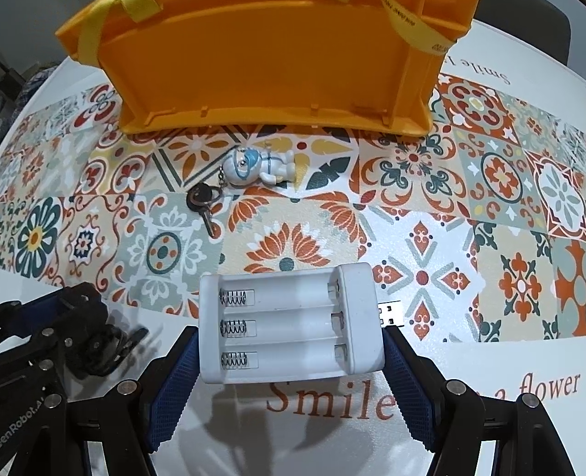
Operator: From the camera, how far is the tiled-pattern mat near (516, 215), in centimeters? Just the number.
Robot: 18.8
Operator: how far away is the spot at pixel (97, 396) from the camera in this shot
Use centimeters. Just the number.
Robot: 15.3
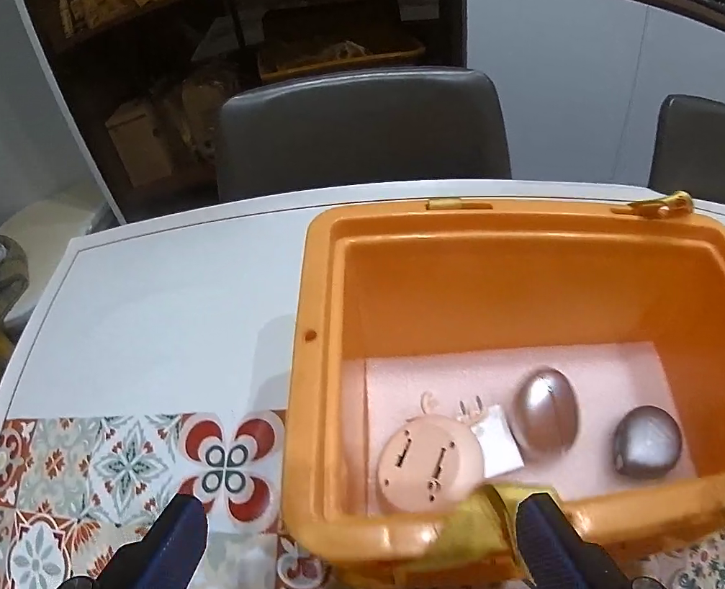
Operator: From the camera, how far is the spot at pixel (572, 531), in centimeters? Just the number.
Robot: 8.3
Operator: how far away is the spot at pixel (660, 403) from the camera in this shot
Use centimeters. Just the number.
Robot: 29.3
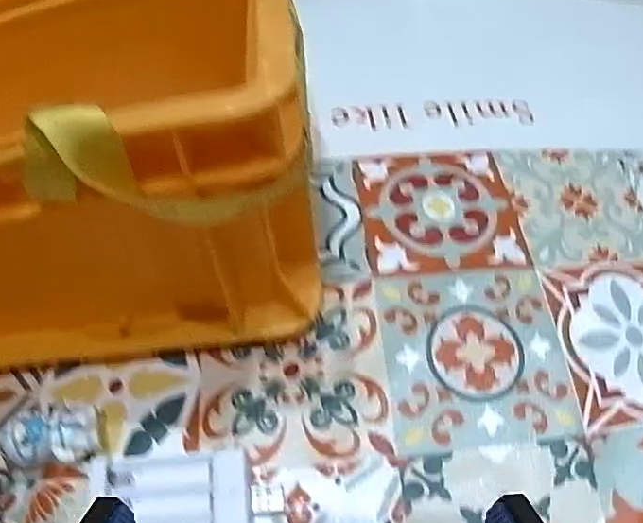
Operator: From the camera, how far is the spot at pixel (3, 200), in centimeters? Just the number.
Robot: 20.0
Operator: how far away is the spot at pixel (565, 24) from the camera in this shot
Use centimeters. Just the number.
Robot: 50.0
